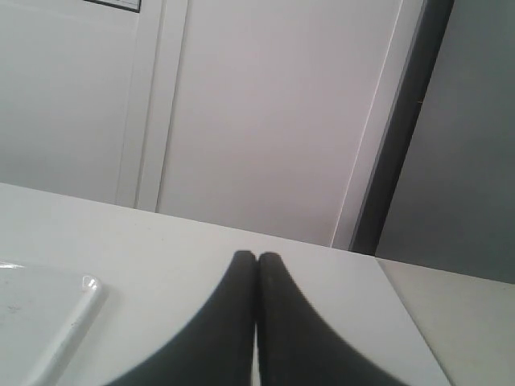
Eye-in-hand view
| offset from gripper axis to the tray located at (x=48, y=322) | left 22 cm; down 22 cm |
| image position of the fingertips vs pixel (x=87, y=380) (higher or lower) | higher |
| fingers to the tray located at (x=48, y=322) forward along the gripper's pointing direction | 24 cm |
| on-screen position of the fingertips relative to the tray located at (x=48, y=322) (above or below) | above |
